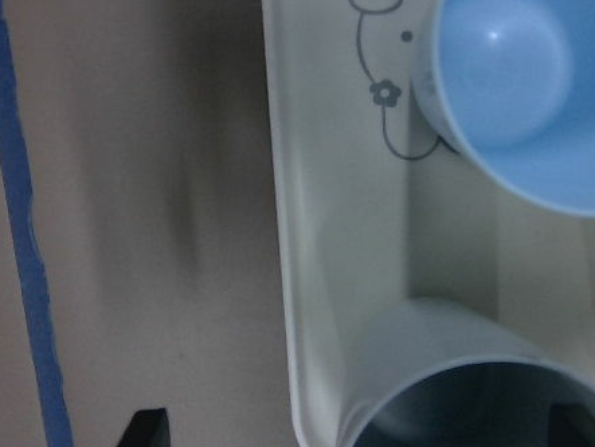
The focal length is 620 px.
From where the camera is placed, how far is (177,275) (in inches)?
8.87

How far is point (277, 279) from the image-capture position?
0.739 ft

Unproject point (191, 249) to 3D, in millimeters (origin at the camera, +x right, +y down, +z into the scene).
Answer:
(-38, 9, 224)

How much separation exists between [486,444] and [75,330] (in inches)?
5.94

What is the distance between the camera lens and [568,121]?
195 mm

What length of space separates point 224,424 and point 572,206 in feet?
0.502

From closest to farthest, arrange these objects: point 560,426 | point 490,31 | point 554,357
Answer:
point 560,426
point 490,31
point 554,357

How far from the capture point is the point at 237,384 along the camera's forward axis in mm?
232

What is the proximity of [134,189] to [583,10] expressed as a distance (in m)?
0.158

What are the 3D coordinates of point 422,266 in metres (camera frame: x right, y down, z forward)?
(0.045, 0.015, 0.223)

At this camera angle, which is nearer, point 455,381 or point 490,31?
point 490,31

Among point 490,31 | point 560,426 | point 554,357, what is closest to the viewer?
point 560,426

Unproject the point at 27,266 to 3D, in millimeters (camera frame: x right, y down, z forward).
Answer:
(-96, 15, 225)

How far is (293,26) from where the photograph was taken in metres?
0.207

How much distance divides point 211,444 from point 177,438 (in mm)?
13

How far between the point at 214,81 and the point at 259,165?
0.033 metres

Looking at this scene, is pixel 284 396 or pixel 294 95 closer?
pixel 294 95

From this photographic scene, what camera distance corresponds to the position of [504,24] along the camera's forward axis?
0.669 feet

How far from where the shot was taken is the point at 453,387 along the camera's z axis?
228 mm

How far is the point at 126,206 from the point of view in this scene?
22.1cm

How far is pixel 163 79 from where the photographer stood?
213 mm

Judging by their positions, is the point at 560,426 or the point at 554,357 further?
the point at 554,357

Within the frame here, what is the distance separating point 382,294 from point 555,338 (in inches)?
2.53
